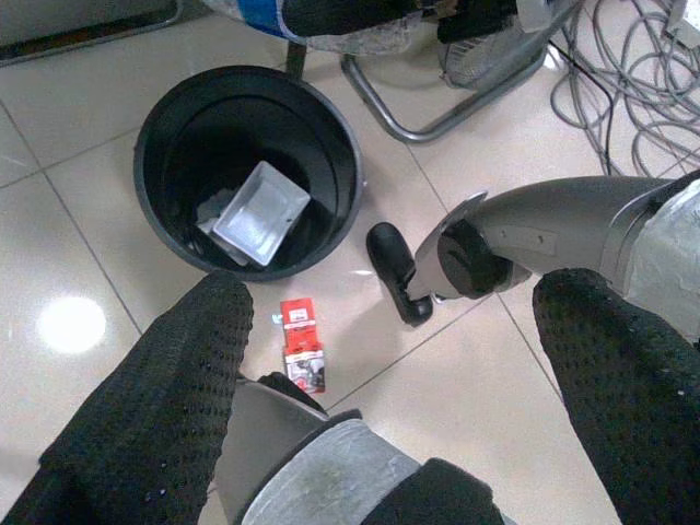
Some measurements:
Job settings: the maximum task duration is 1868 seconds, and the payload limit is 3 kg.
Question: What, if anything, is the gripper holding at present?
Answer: The gripper does not appear to be holding anything.

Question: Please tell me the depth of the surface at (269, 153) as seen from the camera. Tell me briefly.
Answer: The depth is 676 millimeters.

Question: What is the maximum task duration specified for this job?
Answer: 1868 seconds

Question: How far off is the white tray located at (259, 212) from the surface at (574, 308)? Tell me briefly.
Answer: Estimated: 633 millimeters.

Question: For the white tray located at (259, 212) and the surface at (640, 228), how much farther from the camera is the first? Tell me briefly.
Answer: Estimated 442 millimeters.

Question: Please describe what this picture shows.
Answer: The picture shows a view down onto a shiny tiled floor with a round black bin containing a pale rectangular tray, a red packet beside it, grey robotic parts, and a tangle of cables.

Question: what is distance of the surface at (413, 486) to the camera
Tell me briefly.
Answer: Estimated at 159 millimeters.

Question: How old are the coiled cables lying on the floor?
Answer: The age of the cables cannot be determined from the photo.

